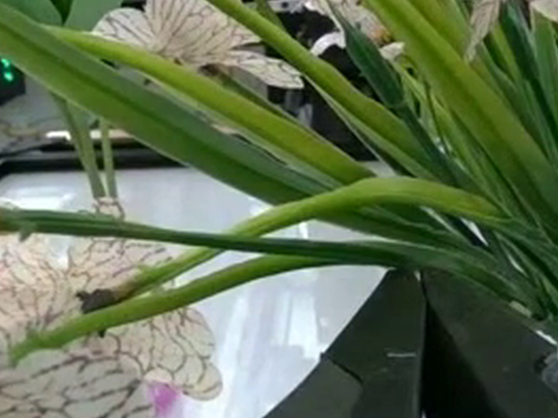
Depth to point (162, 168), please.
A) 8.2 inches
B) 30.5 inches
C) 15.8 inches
B

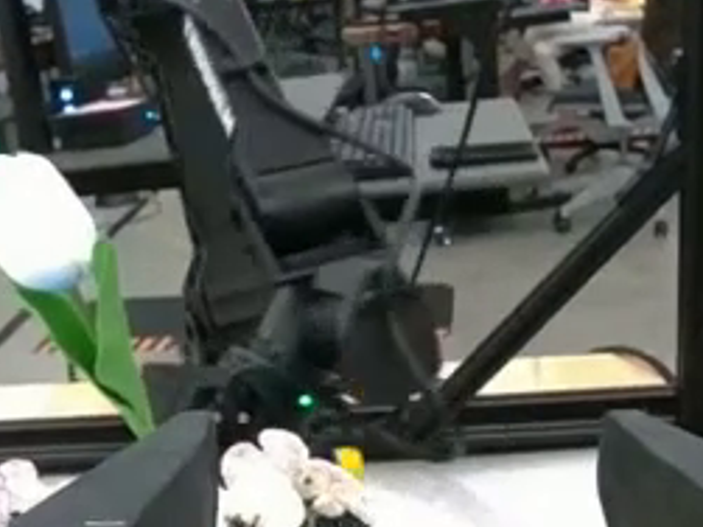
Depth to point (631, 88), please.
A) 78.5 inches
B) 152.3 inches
B

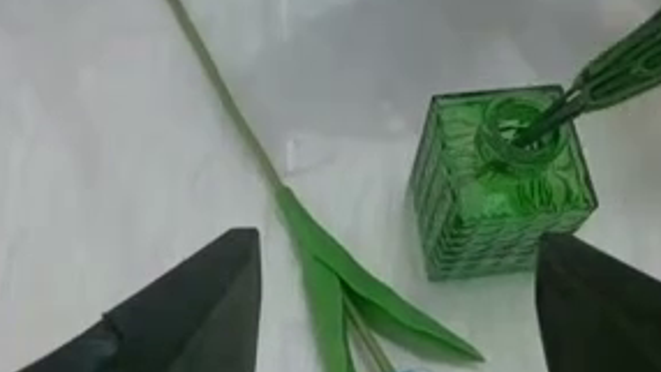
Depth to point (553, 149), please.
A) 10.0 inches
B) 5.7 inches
A

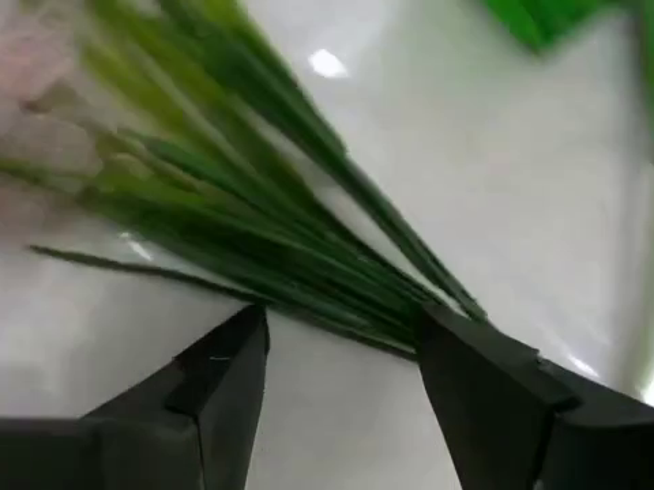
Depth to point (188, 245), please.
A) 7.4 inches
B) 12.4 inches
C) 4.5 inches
C

